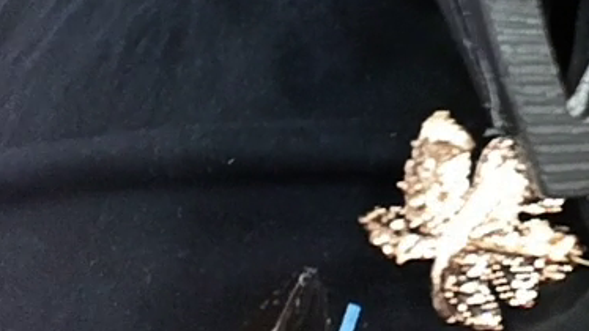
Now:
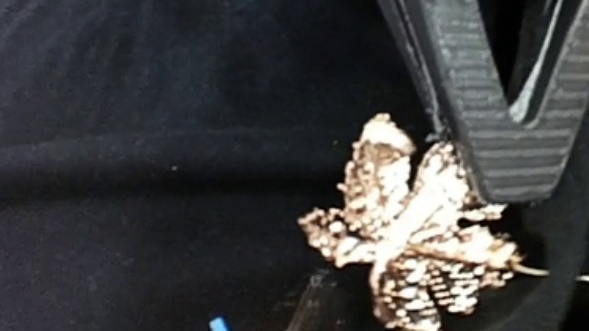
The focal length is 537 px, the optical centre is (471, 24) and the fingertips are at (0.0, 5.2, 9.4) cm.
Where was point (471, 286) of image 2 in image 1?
[531, 279]
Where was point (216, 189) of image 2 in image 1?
[272, 182]
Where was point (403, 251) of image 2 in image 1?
[464, 246]
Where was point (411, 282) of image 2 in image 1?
[472, 277]
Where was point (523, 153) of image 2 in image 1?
[581, 148]
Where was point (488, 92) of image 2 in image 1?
[547, 87]
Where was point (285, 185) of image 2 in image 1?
[342, 177]
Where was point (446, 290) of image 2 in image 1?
[506, 284]
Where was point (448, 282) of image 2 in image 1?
[508, 276]
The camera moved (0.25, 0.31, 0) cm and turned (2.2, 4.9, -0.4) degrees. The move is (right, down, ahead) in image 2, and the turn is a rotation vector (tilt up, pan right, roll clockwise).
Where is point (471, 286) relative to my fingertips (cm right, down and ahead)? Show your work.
Same point in image 1: (531, 279)
Lens distortion: significant, but it mostly cancels in the depth
Without the rotation = (531, 279) rotated by (-2.2, -4.9, 0.4) degrees = (484, 303)
Shift in y = 303 - 286 = 17 px
Pixels from centre = 303 - 24 = 279 px
Depth = (focal length * move down - pixels from centre * move ahead) / shift = (537 * 0.31 - 279 * 0) / 17 = (166.47 - 0) / 17 = 166.47 / 17 = 9.8 cm
Right of the camera ~ 0.0 cm
Down from the camera ~ 5.2 cm
Offset = (right, down, depth) - fingertips = (0.0, 5.2, 9.8) - (0.0, 5.2, 9.4) = (0.0, 0.0, 0.4) cm
If I closed now, would that point be between the fingertips? yes
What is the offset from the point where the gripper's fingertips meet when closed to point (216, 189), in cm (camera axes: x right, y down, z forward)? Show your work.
Same point in image 1: (272, 182)
Lens distortion: too large to triangulate
Estimated depth ~ 12.4 cm
Right of the camera ~ -6.6 cm
Down from the camera ~ 4.3 cm
Offset = (right, down, depth) - fingertips = (-6.6, 4.3, 12.4) - (0.0, 5.2, 9.4) = (-6.6, -0.9, 3.0) cm
If I closed now, would that point be between the fingertips? no
